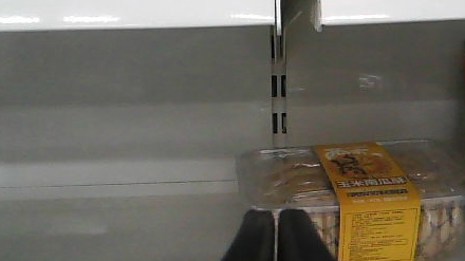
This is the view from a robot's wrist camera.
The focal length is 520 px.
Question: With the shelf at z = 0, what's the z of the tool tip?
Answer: The tool tip's height over the shelf is 238 millimeters.

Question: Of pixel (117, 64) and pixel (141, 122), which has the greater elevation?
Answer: The one that's higher is pixel (117, 64).

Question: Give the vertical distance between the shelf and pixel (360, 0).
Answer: Measured up from the shelf, pixel (360, 0) is at 279 millimeters.

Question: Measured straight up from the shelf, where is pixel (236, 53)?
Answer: Relative to the shelf, the height of pixel (236, 53) is 185 millimeters.

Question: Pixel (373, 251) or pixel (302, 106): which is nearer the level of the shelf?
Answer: The one that's lower is pixel (373, 251).

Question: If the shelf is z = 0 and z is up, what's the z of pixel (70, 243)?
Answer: Measured up from the shelf, pixel (70, 243) is at 0 millimeters.

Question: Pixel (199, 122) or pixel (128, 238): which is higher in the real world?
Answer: The one that's higher is pixel (199, 122).

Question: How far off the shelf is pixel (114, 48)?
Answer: Relative to the shelf, the height of pixel (114, 48) is 197 millimeters.

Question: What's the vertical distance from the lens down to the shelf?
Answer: The camera is 304 millimeters above the shelf.

